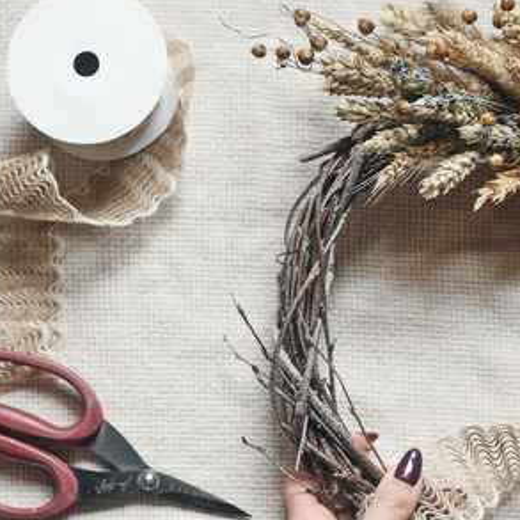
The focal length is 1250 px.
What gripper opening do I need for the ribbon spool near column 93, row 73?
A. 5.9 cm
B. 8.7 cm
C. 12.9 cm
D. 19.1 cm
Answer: B
